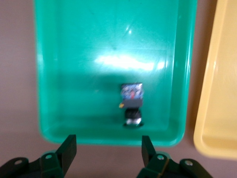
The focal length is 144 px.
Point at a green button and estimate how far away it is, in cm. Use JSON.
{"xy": [132, 104], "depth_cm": 23.5}
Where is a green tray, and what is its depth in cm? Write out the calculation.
Location: (48, 74)
Endpoints: (37, 73), (190, 73)
Apparent size = 190 - 37 = 153 px
Actual size ≈ 25.1 cm
Depth = focal length · actual size / apparent size = 144 · 25.1 / 153 = 23.6 cm
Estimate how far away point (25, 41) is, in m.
0.250
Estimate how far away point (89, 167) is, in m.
0.282
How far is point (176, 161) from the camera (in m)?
0.278
